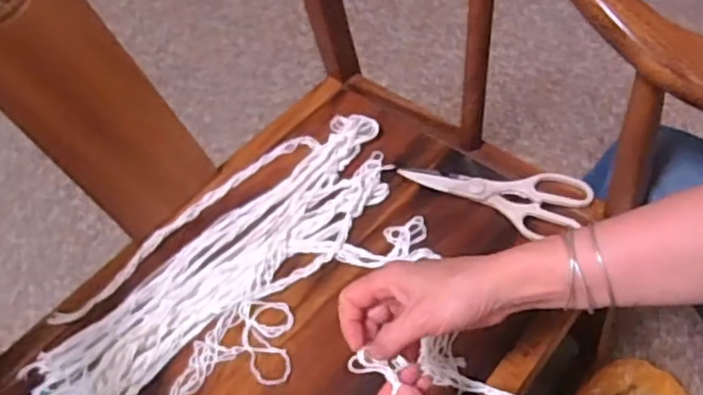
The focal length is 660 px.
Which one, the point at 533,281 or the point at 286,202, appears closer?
the point at 533,281

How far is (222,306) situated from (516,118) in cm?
83.2

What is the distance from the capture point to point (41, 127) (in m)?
0.667

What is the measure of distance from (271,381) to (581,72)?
993 mm

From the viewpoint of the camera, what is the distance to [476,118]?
0.726m

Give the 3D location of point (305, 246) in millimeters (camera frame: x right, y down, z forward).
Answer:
(-41, 51, 702)

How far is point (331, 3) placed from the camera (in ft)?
2.542

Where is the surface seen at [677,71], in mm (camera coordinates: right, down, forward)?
(237, -93, 447)

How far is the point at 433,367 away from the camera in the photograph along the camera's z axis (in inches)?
23.11

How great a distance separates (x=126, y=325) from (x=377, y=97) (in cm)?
36.9

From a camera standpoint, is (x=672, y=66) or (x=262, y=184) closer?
(x=672, y=66)

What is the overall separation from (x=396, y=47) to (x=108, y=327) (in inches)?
39.74

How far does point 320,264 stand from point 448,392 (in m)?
0.193

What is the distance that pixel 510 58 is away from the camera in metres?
1.428

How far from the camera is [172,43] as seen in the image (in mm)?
1617

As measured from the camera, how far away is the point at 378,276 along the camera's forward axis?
0.478 m

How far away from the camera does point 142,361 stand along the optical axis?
2.172 feet

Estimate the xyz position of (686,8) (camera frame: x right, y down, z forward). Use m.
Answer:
(0.751, -0.431, 1.381)

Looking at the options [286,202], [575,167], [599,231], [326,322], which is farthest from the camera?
[575,167]

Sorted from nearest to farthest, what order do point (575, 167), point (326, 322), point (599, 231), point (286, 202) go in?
point (599, 231) < point (326, 322) < point (286, 202) < point (575, 167)

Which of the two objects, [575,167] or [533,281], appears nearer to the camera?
[533,281]

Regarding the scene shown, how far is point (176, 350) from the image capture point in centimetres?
66.9

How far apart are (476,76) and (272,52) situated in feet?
3.240
